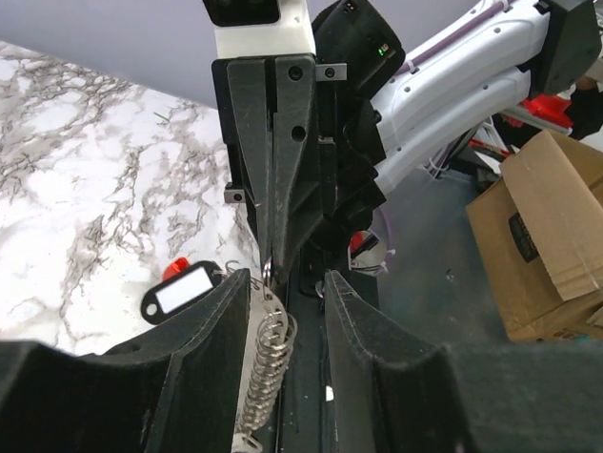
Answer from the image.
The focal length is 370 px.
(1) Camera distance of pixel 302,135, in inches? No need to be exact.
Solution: About 8in from the camera.
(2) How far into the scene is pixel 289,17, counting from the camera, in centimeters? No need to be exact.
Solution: Roughly 22cm.
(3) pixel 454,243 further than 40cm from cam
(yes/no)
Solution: yes
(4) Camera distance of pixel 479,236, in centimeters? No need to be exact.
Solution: Roughly 65cm.
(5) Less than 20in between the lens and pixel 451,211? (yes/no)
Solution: no
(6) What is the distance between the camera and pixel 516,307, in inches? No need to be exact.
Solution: 21in from the camera.
